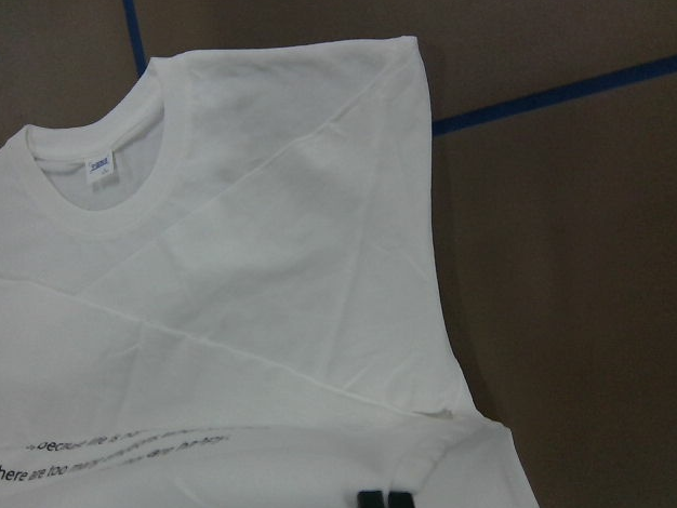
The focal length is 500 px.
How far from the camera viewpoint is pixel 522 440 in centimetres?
33.7

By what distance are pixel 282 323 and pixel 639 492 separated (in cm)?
26.3

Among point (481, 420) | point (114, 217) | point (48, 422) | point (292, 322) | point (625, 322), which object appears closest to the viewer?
point (625, 322)

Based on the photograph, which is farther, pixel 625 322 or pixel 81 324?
pixel 81 324

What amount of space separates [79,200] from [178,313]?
5.38 inches

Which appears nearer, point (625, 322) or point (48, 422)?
point (625, 322)

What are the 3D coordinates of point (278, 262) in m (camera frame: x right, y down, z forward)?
(-0.046, 0.006, 0.380)

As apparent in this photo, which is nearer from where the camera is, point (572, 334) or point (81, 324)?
point (572, 334)

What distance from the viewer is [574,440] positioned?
0.33 metres

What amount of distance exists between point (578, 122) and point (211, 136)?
0.26 meters

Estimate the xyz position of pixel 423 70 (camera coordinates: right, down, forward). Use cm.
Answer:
(5.8, -12.5, 34.1)

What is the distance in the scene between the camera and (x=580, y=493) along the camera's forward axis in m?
0.33

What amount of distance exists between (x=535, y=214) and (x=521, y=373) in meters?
0.11

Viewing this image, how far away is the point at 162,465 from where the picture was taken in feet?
0.78

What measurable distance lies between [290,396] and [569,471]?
200 mm

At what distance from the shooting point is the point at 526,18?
324 millimetres

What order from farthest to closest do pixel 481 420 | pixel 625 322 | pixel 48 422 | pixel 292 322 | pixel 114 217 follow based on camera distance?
pixel 48 422 → pixel 114 217 → pixel 292 322 → pixel 481 420 → pixel 625 322

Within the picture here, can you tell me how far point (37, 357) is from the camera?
17.99 inches

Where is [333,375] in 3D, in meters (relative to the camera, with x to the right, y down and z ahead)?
(-0.004, 0.091, 0.373)

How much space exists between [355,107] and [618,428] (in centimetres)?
27.7

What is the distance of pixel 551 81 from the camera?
0.32m

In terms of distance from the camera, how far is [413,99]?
0.34 metres

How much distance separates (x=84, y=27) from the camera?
0.43 metres
